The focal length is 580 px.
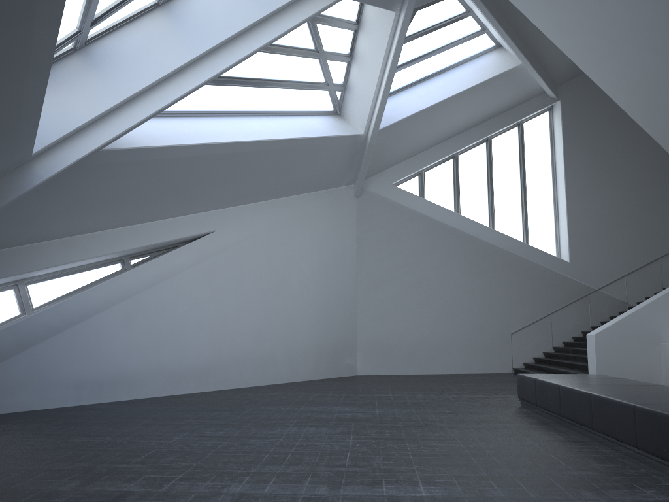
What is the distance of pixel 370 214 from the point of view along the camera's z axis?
18599 millimetres

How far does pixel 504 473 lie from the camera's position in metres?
5.37

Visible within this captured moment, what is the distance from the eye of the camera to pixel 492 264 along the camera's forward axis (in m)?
19.3

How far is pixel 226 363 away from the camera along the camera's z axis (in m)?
13.3

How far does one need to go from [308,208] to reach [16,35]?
11.8 m

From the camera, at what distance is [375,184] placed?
1877cm

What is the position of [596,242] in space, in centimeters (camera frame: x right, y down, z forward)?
(920, -29, 2031)

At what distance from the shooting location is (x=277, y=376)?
14.8m

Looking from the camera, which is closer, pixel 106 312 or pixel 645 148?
pixel 106 312

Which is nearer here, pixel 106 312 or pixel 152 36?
pixel 152 36

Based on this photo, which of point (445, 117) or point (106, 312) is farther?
point (445, 117)

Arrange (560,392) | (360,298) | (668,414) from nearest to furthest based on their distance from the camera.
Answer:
1. (668,414)
2. (560,392)
3. (360,298)

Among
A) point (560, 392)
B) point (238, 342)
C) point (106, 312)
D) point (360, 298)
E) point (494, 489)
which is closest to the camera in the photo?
point (494, 489)

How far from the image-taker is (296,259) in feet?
51.8

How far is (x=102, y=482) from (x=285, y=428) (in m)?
3.19

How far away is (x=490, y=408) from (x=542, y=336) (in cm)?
1032

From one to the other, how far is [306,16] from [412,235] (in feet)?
30.4

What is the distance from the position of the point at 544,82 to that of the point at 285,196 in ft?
32.8

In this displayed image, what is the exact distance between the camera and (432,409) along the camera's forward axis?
9.87 m

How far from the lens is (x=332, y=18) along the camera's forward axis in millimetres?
13908

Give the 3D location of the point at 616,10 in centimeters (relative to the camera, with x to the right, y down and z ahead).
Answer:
(504, -430, 1036)

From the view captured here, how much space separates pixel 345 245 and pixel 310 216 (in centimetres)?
190

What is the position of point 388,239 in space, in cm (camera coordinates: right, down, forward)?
(173, -37, 1862)
